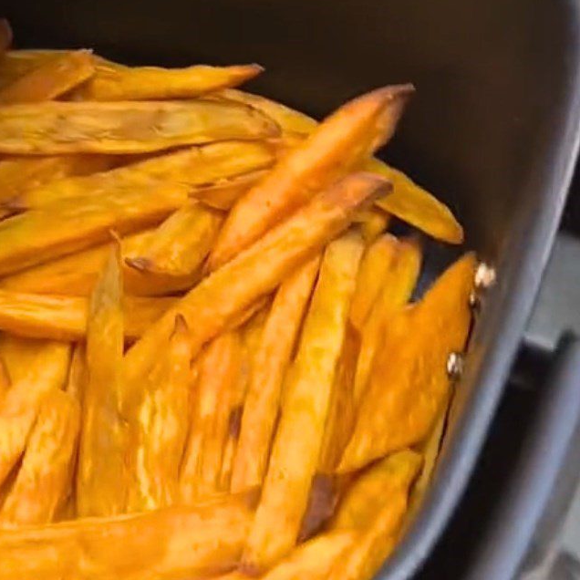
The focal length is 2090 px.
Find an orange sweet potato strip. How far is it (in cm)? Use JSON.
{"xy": [305, 409], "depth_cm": 50.6}
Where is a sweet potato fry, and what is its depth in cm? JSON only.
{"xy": [84, 126], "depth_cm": 56.0}
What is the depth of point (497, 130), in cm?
55.1
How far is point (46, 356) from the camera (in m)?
0.53
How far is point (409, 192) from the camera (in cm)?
57.0
